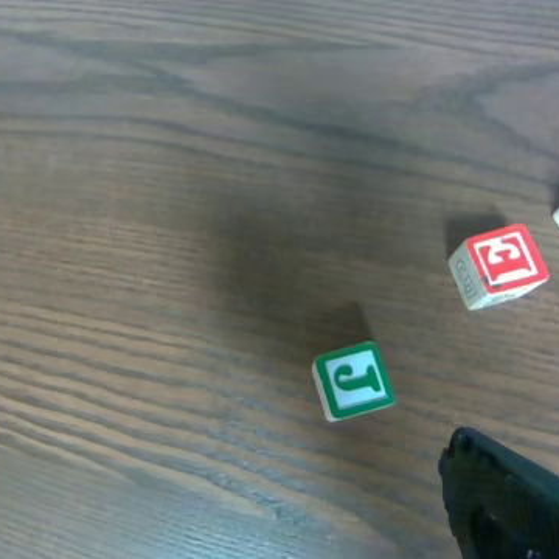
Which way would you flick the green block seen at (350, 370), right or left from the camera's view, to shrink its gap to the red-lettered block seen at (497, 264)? Right.
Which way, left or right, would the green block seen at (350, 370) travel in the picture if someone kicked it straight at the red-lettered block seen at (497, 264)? Right.
